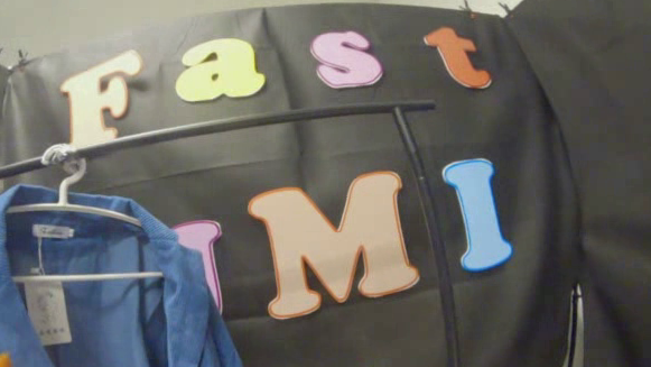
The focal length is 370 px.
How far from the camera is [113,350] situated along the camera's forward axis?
329 millimetres

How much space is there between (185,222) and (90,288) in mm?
411

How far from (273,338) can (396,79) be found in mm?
830

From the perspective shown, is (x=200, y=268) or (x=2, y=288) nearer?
(x=2, y=288)

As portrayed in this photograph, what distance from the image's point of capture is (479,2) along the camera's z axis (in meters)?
1.339

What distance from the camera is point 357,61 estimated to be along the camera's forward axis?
0.988m

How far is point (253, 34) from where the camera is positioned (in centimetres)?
98.1

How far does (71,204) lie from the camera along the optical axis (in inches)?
14.02

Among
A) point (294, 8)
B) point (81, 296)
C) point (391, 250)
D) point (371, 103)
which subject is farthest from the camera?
point (294, 8)

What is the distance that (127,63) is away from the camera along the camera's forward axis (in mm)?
864

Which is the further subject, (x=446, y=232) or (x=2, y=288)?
(x=446, y=232)

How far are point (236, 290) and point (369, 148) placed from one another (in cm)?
49.0

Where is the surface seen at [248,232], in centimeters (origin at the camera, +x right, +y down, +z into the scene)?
(-16.9, 12.2, 76.3)

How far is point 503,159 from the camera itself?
925 millimetres

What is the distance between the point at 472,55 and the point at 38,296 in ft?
4.245

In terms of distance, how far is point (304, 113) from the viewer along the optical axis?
18.53 inches

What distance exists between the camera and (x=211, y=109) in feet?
2.817

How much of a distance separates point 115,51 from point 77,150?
2.405 feet

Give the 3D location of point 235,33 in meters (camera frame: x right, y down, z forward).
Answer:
(-0.242, -0.524, 0.973)

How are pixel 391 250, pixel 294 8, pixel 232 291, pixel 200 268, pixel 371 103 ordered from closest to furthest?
pixel 200 268
pixel 371 103
pixel 232 291
pixel 391 250
pixel 294 8

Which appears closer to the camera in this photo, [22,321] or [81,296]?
[22,321]

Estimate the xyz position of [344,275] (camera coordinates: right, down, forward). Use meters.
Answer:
(0.047, 0.229, 0.773)
